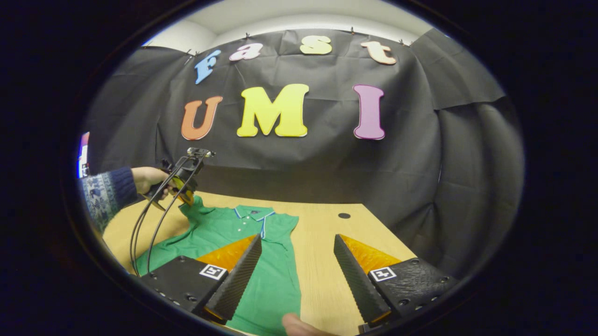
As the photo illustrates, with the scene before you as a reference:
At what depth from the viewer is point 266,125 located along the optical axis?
66.4 centimetres

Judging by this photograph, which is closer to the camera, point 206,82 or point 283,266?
point 283,266

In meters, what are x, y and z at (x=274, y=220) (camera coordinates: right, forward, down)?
(-0.094, 0.523, 0.205)

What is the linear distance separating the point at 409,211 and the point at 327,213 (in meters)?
0.446

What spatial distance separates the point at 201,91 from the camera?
66.3cm

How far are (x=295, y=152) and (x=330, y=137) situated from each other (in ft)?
0.574

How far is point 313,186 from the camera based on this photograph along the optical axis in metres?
0.703

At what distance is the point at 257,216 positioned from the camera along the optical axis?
1.756 feet

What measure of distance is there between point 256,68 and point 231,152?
1.929 ft

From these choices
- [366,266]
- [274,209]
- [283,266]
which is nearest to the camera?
[366,266]

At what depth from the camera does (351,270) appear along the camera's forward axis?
0.082 metres

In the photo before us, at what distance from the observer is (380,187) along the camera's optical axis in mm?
645

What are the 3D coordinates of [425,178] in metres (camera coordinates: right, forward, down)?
(0.629, 0.544, 0.033)

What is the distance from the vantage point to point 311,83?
623 millimetres

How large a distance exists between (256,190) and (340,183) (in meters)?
0.420

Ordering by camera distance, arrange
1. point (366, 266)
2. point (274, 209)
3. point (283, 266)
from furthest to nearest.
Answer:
point (274, 209)
point (283, 266)
point (366, 266)

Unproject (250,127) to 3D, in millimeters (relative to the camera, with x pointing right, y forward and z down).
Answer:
(-244, 672, -248)

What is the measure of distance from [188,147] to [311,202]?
2.643 ft

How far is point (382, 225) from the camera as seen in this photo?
48.4 cm

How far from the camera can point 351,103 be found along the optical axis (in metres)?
0.596

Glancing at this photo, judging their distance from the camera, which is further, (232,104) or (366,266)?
(232,104)

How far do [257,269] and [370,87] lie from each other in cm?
92.4

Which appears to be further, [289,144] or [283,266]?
[289,144]
